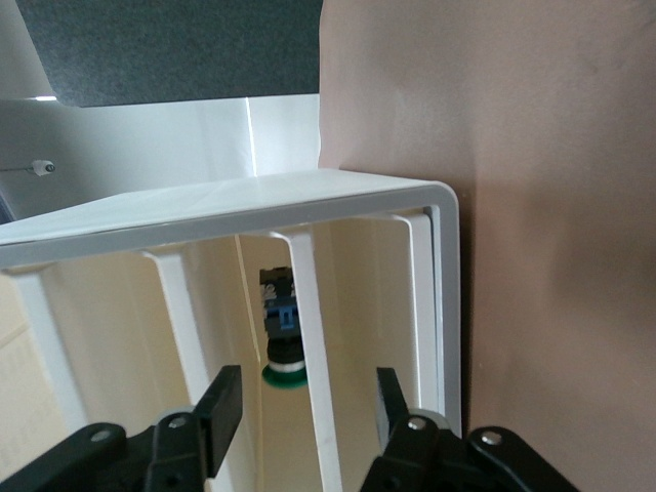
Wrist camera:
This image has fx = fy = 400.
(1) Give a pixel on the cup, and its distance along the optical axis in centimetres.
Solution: The camera can't see the cup from here.
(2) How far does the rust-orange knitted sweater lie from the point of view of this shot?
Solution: I can't find the rust-orange knitted sweater in this picture.
(3) Depth check: is the spot at pixel (324, 68) in front of the spot at pixel (337, 19) from the camera's point of view? (Y/N)
Solution: N
(4) Next, the distance between the green-capped button at (278, 344) and the spot at pixel (41, 326).
Solution: Somewhere around 13.2 centimetres.
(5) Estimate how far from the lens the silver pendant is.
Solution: The camera can't see the silver pendant from here.
